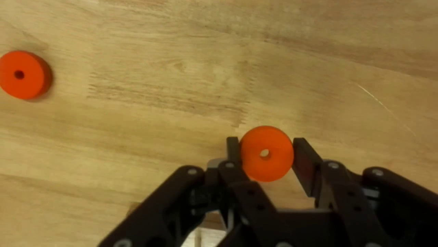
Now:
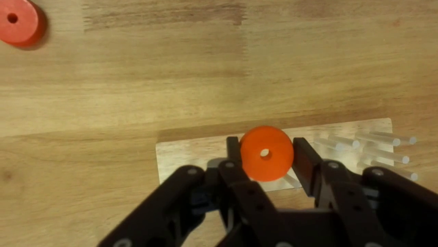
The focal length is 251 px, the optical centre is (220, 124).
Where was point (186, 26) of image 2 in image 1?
[185, 116]
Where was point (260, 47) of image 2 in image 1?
hidden
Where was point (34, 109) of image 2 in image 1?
[22, 155]
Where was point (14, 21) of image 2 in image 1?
[20, 78]
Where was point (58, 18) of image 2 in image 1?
[64, 79]
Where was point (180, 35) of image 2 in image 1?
[176, 122]
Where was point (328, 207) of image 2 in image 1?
on the gripper
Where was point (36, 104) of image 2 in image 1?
[25, 151]
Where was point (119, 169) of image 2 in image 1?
[87, 225]
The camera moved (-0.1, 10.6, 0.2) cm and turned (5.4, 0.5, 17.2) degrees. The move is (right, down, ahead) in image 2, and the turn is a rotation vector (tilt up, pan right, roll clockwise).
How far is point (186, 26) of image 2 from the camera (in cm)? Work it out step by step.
Match in image 1: (185, 116)
Lens distortion: small
With the camera's turn undone = (185, 116) rotated by (-5.4, -0.5, -17.2) degrees = (185, 150)
Shift in y = 150 - 26 = 124 px
Pixels from centre = 150 - 124 = 26 px
Depth = (focal length * move down - pixels from centre * move ahead) / shift = (251 * 10.6 - 26 * 0.2) / 124 = (2660.6 - 5.2) / 124 = 2655.4 / 124 = 21.4 cm
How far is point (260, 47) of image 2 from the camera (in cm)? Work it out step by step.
Match in image 1: hidden, so can't triangulate
Depth ≈ 22.3 cm
